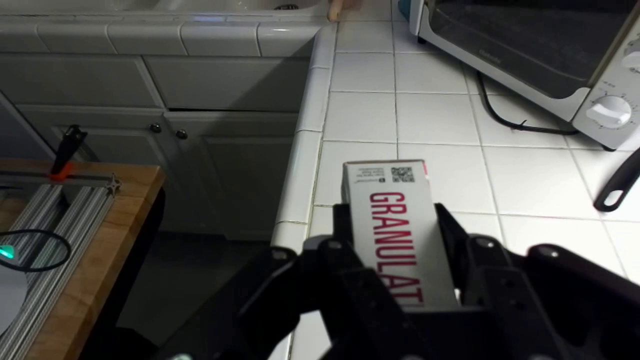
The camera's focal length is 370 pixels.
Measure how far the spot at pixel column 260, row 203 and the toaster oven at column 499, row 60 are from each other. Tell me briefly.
They're about 33.1 inches apart.
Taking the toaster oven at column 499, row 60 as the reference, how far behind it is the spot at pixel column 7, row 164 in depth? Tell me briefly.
My estimate is 6.2 inches.
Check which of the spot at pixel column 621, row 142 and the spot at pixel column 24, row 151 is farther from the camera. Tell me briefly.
That's the spot at pixel column 24, row 151.
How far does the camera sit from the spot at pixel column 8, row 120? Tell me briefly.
That's 39.8 inches.
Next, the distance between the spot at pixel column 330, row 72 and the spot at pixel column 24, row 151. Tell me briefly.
I'd say 41.4 inches.
